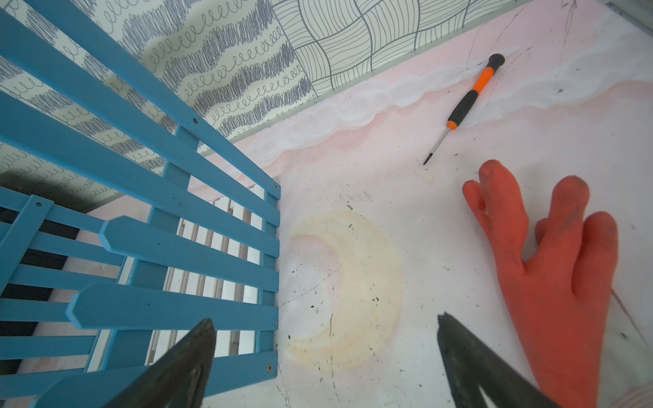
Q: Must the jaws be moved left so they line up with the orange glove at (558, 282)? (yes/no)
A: no
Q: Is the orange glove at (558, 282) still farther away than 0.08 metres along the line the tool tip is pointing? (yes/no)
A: no
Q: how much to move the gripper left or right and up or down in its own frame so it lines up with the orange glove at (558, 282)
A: 0.151 metres to the right; 0.023 metres down
